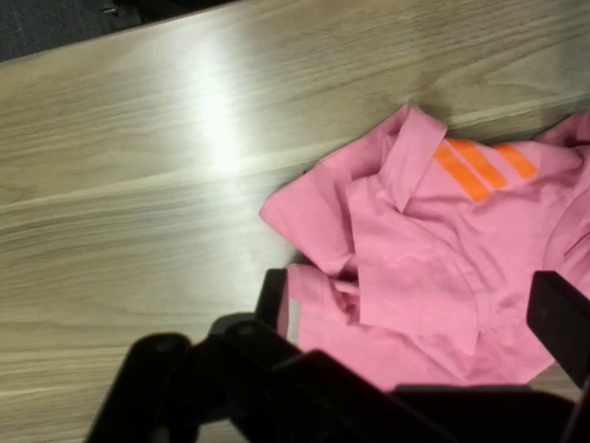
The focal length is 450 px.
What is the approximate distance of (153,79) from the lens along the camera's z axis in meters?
0.347

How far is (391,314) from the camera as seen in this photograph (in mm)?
324

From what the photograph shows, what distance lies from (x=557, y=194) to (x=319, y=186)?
0.164m

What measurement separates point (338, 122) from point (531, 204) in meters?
0.149

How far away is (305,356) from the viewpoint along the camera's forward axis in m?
0.097

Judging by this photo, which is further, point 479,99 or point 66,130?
point 66,130

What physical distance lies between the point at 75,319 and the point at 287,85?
282 millimetres

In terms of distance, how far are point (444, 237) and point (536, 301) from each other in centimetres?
16.9

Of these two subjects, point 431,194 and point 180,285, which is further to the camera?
point 180,285

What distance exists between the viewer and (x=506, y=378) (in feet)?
1.128

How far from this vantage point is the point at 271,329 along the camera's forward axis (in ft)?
0.384

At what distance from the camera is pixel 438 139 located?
0.296 metres

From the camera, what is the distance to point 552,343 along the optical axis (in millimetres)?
139

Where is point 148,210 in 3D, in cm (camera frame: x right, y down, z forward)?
(-11.9, -0.9, 37.8)

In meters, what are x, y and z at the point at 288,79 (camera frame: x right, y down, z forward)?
(-0.004, -0.103, 0.329)

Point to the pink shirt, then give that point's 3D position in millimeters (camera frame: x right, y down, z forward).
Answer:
(421, 277), at (92, 41, 319)

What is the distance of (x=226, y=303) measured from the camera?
15.33 inches

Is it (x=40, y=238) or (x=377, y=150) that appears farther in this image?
(x=40, y=238)
